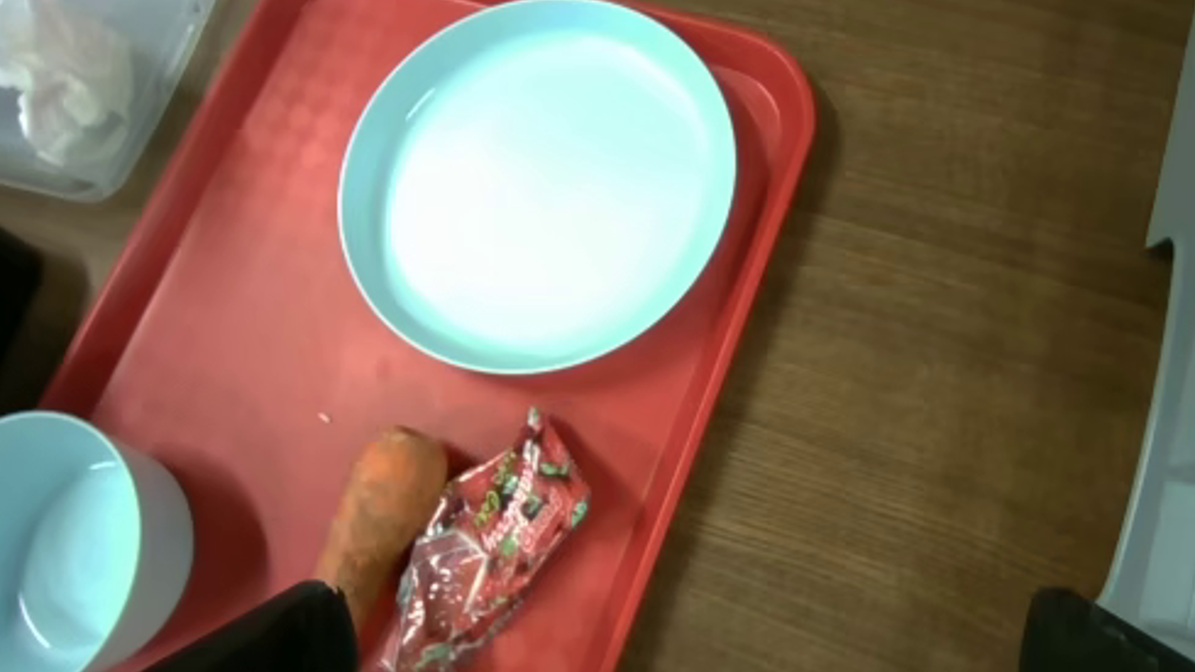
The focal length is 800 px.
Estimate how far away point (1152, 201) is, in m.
0.341
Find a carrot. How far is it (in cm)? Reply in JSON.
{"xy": [399, 470], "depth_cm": 31.3}
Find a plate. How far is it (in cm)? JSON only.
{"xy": [538, 167], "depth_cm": 37.8}
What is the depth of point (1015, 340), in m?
0.334
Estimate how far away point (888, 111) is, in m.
0.369
